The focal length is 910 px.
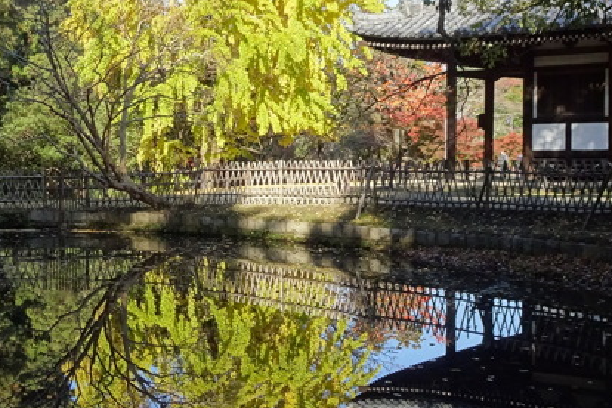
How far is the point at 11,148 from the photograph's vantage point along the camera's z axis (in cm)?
2947

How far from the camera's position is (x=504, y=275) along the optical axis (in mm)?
13792

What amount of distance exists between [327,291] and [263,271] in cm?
235

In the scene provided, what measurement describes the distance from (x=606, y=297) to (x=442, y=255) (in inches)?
161

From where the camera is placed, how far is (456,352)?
8.64 metres

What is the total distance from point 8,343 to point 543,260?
27.8ft

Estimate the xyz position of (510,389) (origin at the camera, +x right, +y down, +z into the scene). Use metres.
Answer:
(1.56, 1.44, 7.36)

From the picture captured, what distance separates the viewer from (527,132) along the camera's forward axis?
2112 centimetres

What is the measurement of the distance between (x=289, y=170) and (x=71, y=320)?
11.6m

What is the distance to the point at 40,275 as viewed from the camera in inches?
543

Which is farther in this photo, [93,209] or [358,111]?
[358,111]

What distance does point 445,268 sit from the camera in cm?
1470

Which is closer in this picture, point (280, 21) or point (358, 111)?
point (280, 21)

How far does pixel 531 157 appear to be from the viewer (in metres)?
20.9

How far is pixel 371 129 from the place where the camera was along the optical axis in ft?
114

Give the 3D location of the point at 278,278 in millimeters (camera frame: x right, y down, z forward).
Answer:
(-423, 1089, 13352)

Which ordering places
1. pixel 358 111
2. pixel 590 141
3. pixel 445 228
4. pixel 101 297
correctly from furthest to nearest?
pixel 358 111 > pixel 590 141 > pixel 445 228 > pixel 101 297

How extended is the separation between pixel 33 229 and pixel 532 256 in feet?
43.6

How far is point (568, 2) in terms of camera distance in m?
13.2

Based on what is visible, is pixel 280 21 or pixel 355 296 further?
pixel 280 21

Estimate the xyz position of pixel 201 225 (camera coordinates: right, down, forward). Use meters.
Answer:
(-2.43, 0.49, 20.85)

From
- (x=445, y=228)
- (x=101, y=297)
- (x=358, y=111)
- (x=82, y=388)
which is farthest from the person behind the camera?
(x=358, y=111)

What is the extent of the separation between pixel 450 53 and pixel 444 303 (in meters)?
10.1
